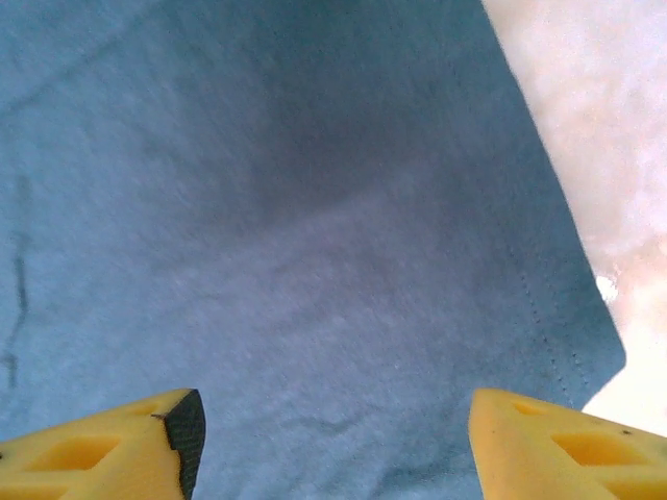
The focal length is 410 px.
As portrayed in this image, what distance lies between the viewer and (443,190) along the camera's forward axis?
118 millimetres

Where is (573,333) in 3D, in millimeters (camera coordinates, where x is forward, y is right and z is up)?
(120, 71, -23)

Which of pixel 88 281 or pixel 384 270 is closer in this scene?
pixel 384 270

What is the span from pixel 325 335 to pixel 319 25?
95 millimetres

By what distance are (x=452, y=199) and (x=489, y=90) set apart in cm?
3.0

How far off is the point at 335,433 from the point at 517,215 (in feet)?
0.322

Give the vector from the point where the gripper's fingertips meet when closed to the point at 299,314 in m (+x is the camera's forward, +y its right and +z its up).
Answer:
(0.046, -0.012, 0.015)

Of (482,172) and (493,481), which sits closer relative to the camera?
(493,481)

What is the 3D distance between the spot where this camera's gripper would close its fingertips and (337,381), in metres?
0.050

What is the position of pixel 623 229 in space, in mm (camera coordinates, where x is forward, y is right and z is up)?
(110, 79, 7)

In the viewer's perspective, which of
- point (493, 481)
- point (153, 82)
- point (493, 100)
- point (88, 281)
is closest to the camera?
point (493, 481)

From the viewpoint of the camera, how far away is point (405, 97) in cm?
11.3

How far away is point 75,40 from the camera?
131 mm

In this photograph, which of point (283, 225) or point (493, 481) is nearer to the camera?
point (493, 481)

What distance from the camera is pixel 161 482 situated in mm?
73

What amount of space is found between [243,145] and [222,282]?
4.8cm

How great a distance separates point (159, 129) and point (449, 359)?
0.120 metres

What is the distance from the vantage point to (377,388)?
0.459ft

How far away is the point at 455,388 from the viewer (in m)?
0.133

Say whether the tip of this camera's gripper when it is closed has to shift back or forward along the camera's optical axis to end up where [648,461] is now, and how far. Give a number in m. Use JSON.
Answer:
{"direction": "back", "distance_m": 0.033}

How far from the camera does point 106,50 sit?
0.129 metres

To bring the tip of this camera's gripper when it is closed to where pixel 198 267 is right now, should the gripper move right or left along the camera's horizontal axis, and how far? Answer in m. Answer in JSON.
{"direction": "left", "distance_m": 0.048}

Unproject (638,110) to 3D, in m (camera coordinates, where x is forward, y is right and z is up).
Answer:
(0.102, 0.077, 0.036)

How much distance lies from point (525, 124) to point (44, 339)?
196mm

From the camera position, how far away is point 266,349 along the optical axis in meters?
0.146

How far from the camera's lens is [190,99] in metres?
0.128

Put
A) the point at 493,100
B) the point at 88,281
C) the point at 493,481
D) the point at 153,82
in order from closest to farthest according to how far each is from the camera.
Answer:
the point at 493,481 → the point at 493,100 → the point at 153,82 → the point at 88,281
